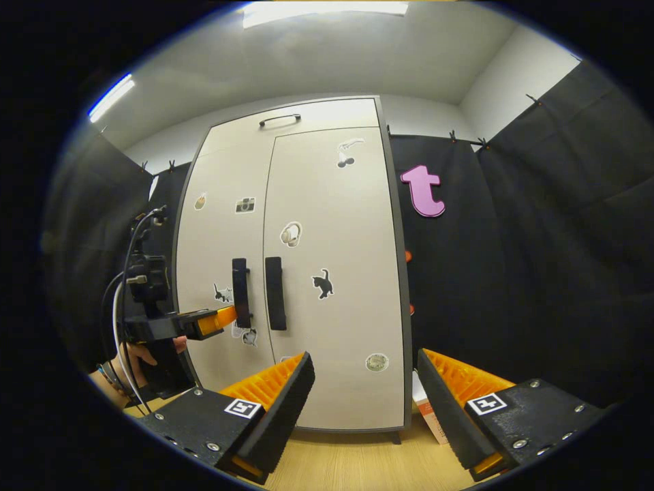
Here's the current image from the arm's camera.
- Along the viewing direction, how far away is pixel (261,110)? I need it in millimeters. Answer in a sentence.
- Pixel (261,110) sits 531 mm from the camera.
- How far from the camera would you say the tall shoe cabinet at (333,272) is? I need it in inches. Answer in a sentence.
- The camera is separated from the tall shoe cabinet at (333,272) by 15 in.
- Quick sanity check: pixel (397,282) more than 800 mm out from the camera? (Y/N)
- N.
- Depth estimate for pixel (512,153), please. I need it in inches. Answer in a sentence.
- The camera sees pixel (512,153) at a depth of 26 in.
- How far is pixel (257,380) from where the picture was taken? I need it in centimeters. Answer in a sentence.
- Pixel (257,380) appears at a camera distance of 10 cm.
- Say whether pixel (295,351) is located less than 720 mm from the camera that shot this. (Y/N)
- Y.
